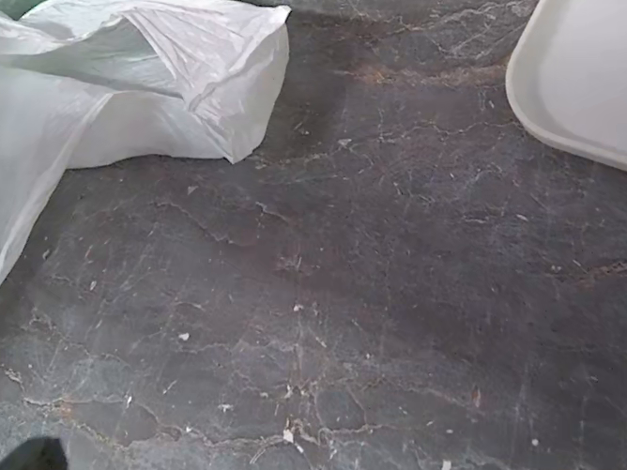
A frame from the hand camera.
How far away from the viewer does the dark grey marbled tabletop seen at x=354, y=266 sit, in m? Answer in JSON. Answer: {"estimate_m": 0.281}
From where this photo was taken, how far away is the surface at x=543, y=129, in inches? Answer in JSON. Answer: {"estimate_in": 10.0}
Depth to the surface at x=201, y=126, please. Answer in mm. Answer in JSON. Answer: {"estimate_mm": 309}
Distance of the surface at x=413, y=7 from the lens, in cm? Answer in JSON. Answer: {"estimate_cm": 32.7}
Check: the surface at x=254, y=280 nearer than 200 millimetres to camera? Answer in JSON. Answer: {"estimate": false}
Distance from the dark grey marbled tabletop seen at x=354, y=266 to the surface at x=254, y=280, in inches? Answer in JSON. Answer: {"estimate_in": 2.0}
